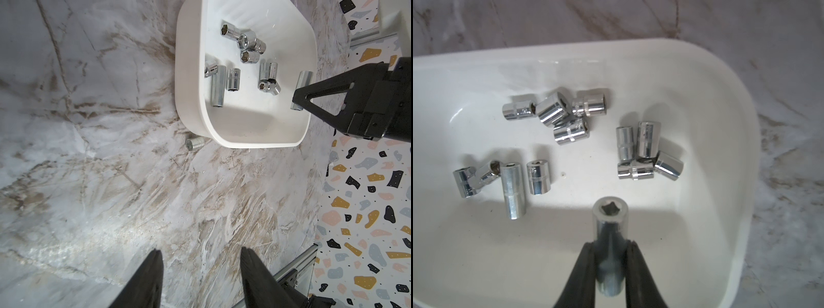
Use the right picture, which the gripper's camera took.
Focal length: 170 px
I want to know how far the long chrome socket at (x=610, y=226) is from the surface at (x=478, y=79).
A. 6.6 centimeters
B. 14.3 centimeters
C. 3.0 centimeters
B
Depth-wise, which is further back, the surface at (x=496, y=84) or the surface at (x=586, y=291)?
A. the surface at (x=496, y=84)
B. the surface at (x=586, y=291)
A
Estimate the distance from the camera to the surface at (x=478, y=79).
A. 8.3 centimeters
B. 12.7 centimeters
B
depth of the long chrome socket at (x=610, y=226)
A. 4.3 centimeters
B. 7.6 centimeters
B
